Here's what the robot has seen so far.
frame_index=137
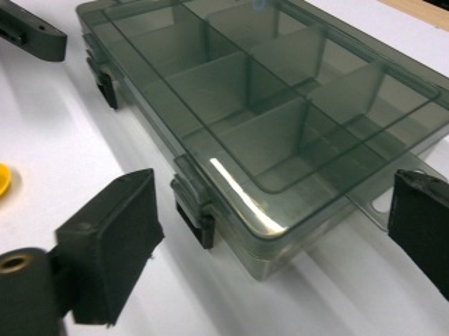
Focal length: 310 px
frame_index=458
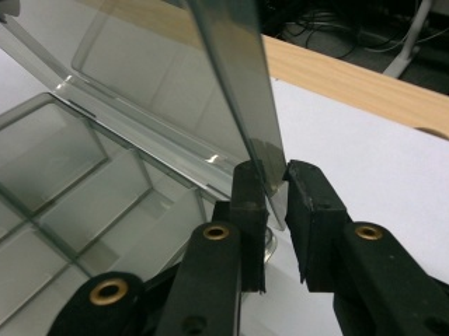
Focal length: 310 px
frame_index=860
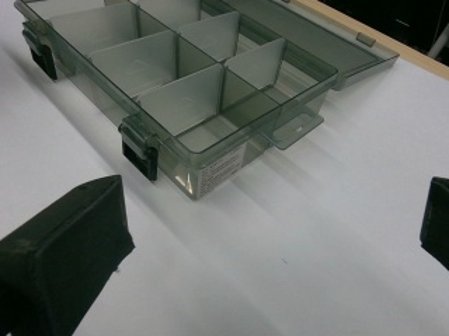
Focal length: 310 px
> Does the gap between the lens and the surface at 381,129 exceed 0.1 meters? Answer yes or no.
Yes
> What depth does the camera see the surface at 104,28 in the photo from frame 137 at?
About 0.183 meters from the camera.
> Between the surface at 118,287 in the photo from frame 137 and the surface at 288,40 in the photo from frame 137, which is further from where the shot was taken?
The surface at 288,40 in the photo from frame 137 is farther.
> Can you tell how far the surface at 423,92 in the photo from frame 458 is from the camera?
Its depth is about 0.299 meters.
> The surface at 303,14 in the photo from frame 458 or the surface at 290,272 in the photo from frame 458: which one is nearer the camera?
The surface at 290,272 in the photo from frame 458 is the nearer one.
